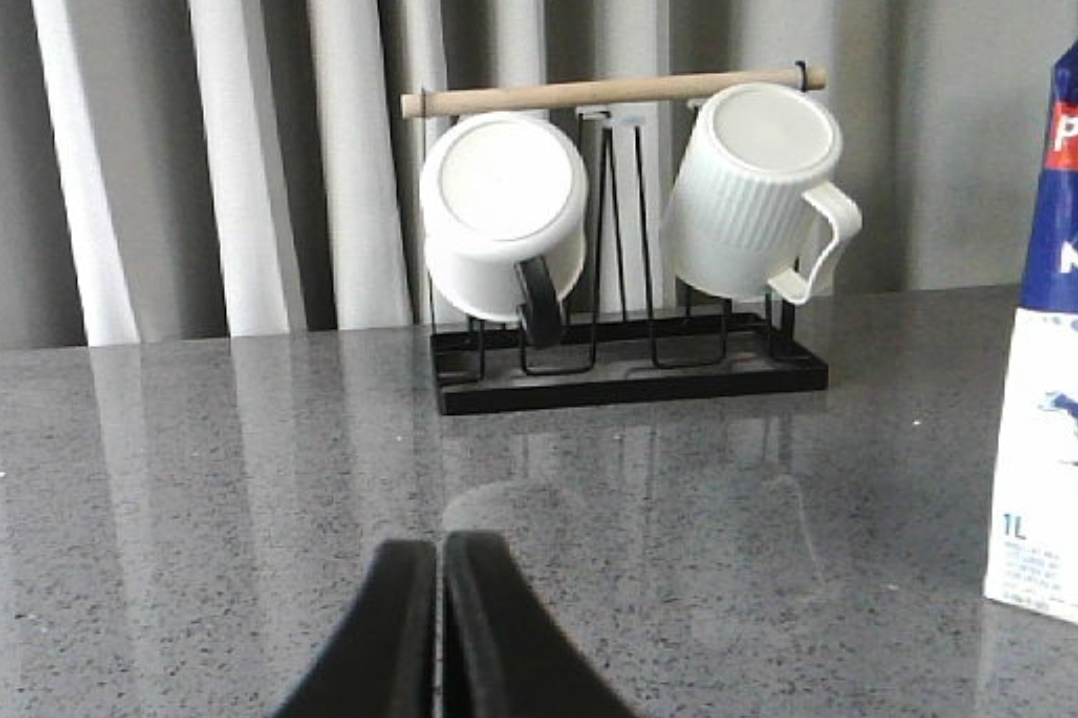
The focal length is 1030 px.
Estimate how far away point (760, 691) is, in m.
0.329
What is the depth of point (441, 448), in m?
0.547
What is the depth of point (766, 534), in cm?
43.2
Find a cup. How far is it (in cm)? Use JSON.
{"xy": [749, 196], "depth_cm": 54.4}
